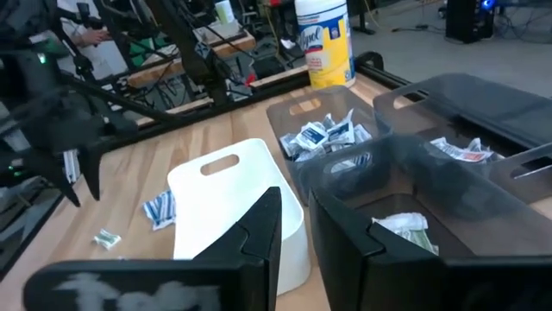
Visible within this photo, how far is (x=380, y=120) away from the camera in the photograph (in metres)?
0.363

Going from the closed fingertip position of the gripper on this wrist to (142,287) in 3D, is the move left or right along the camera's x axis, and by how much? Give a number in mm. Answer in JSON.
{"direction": "left", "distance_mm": 26}

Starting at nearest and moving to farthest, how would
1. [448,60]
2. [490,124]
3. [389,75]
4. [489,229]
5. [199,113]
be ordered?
[489,229] → [490,124] → [389,75] → [199,113] → [448,60]

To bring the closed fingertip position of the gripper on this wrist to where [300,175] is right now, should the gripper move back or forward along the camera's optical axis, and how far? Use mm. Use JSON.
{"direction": "forward", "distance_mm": 201}

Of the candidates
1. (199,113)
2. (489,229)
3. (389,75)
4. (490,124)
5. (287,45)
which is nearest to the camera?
(489,229)

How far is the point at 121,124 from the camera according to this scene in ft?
1.324

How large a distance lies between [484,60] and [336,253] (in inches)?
130.58

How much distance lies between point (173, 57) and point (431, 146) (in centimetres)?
177.6

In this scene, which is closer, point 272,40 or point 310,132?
point 310,132

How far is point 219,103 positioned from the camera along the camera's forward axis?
2.440 ft

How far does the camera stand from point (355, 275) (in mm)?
66

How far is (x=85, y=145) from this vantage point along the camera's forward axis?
0.368m

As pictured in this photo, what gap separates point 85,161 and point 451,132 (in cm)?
53.0

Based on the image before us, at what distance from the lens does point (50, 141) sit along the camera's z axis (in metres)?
0.334

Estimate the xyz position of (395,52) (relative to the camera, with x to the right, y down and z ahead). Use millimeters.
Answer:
(1482, -1243, 3412)

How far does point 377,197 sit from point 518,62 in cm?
297.5

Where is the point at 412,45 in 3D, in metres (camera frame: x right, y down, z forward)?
(1.715, -1.345, 3.451)

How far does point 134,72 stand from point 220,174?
1.676 meters

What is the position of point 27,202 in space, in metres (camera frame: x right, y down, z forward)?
(-2.105, 0.413, 2.365)

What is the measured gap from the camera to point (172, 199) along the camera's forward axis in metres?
0.458

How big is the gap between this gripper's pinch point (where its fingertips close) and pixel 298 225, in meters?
0.139

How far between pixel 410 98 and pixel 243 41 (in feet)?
4.859

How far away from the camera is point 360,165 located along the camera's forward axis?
12.80 inches

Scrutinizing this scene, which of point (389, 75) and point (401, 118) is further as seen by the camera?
point (389, 75)

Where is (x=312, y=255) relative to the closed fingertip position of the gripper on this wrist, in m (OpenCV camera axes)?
(0.032, 0.093, 0.199)

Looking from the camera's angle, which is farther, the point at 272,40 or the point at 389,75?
the point at 272,40

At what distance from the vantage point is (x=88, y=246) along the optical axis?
1.392 ft
